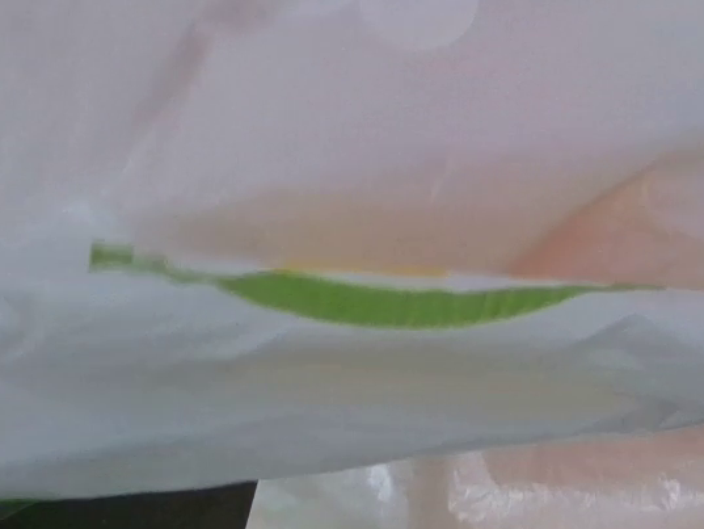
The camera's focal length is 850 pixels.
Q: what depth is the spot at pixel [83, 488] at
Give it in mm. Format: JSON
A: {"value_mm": 94}
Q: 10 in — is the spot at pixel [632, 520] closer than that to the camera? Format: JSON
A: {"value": true}
